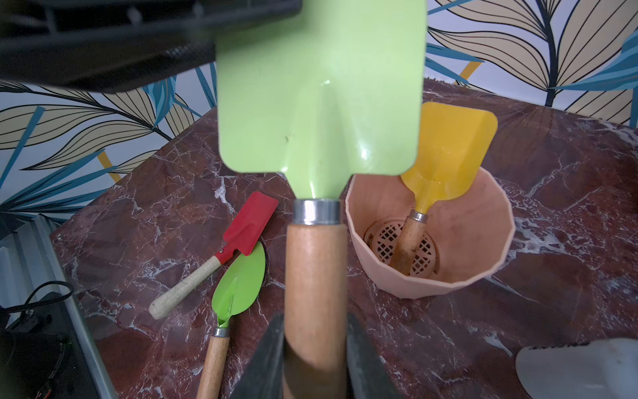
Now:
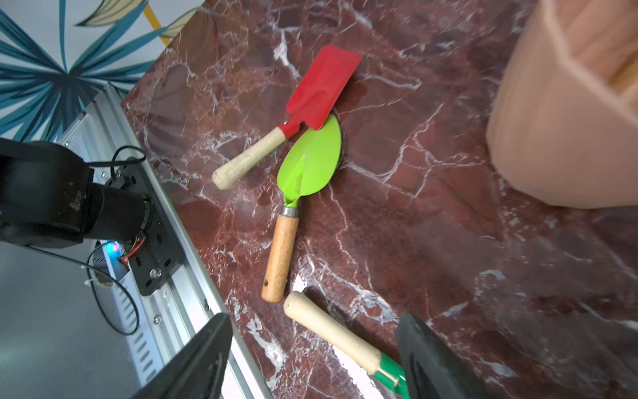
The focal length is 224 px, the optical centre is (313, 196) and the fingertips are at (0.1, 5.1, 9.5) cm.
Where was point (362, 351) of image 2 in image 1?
out of view
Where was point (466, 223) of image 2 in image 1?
[357, 320]
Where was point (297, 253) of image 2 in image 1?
[228, 373]
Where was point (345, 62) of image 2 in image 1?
[267, 203]
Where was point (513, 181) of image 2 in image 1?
[377, 285]
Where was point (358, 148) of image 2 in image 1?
[280, 267]
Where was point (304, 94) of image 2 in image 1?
[238, 226]
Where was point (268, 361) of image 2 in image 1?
out of view
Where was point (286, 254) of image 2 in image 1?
[216, 376]
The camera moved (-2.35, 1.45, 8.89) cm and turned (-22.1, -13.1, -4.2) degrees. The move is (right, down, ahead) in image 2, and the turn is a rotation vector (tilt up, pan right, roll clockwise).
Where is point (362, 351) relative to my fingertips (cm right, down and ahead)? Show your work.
Same point in image 1: out of view, so can't triangulate
Depth ≈ 18.3 cm
Right of the camera ≈ 4.0 cm
Down from the camera ≈ 11.9 cm
From the fingertips = (right, down, depth) - fingertips = (4.0, 11.9, 18.3) - (0.1, 5.1, 9.5) = (3.9, 6.8, 8.8) cm
Would closing now pinch that exact spot? no
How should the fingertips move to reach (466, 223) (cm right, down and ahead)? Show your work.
Same point in image 1: (357, 320)
Lens distortion: small
Without the rotation = (357, 320) rotated by (22.1, 13.1, 4.2) degrees = (399, 231)
Parallax in x = 399 - 466 = -67 px
Pixels from centre = 399 - 313 = 86 px
Depth = (focal length * move right - pixels from centre * move ahead) / parallax = (224 * (-2.35) - 86 * 8.89) / (-67) = (-526.4 - 764.54) / (-67) = -1290.94 / (-67) = 19.3 cm
Right of the camera = (x - centre x) * depth / focal length = (466 - 313) * 19.3 / 224 = 13.2 cm
Down from the camera = (y - centre y) * depth / focal length = (223 - 196) * 19.3 / 224 = 2.3 cm
From the fingertips = (right, down, depth) - fingertips = (13.2, 2.3, 19.3) - (0.1, 5.1, 9.5) = (13.1, -2.8, 9.8) cm
Would closing now pinch that exact spot? no
